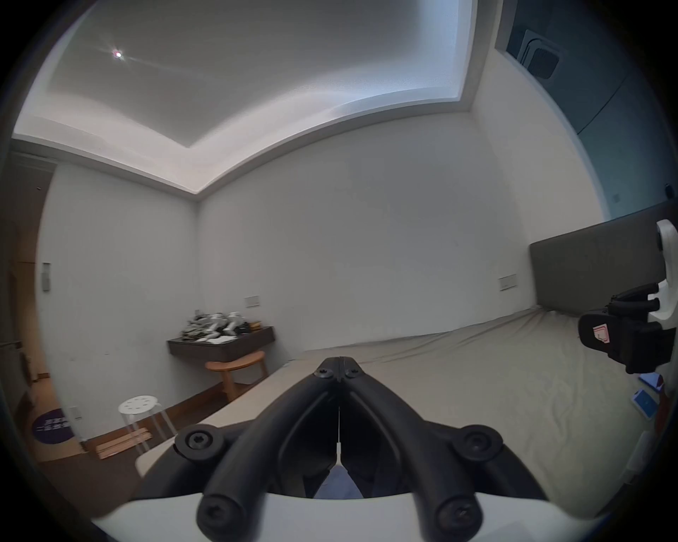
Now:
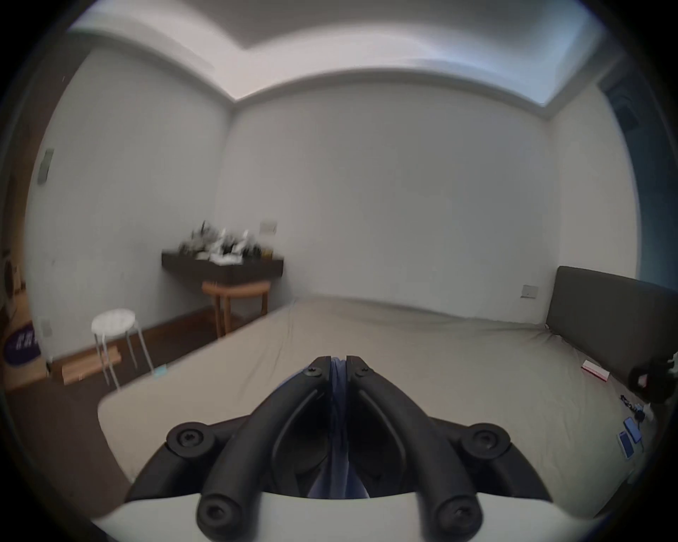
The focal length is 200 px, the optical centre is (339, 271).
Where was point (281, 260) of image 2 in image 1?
[270, 329]
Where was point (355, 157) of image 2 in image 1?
[306, 220]
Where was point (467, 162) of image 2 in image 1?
[405, 188]
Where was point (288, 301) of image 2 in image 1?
[285, 363]
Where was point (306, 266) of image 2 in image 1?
[293, 328]
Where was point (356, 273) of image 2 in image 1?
[337, 323]
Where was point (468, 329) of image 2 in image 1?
[451, 343]
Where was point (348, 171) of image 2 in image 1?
[304, 235]
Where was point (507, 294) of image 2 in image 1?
[486, 293]
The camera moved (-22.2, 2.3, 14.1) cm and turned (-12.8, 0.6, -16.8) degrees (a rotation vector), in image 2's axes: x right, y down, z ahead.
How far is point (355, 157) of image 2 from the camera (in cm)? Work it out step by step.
In image 1: (306, 220)
Lens distortion: too large to triangulate
Depth by eye ≈ 134.9 cm
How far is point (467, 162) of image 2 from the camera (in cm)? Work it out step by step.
In image 1: (405, 188)
Lens distortion: too large to triangulate
Depth by eye ≈ 112.5 cm
